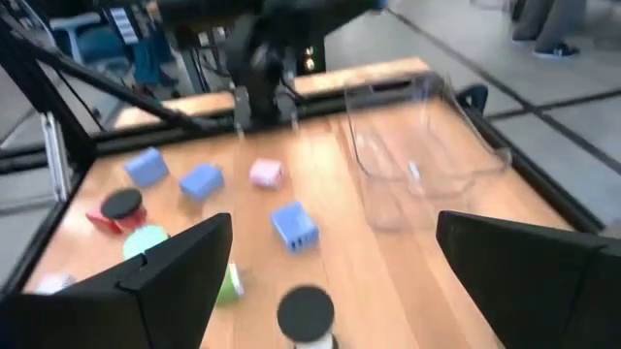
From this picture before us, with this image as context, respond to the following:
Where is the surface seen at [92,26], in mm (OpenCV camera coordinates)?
(-1343, -907, 1935)

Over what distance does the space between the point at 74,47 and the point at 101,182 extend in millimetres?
1932

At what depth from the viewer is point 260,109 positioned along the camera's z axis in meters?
0.619

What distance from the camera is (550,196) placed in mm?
423

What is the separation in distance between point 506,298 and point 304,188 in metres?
0.427

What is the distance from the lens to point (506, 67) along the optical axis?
2.480m

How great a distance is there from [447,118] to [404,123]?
0.082 m

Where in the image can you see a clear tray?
(427, 135)

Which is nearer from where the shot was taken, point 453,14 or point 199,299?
point 199,299

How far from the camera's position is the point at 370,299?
0.356m

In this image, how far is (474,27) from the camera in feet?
10.134

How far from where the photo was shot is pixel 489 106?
6.876 ft

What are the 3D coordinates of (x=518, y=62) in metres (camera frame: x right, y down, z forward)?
(1.685, -0.889, 2.511)

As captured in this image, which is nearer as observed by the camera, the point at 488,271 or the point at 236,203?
the point at 488,271

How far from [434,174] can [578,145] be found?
1.802m

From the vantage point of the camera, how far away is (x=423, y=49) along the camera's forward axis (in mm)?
2863

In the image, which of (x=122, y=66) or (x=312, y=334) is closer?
(x=312, y=334)

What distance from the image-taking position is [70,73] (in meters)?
0.519
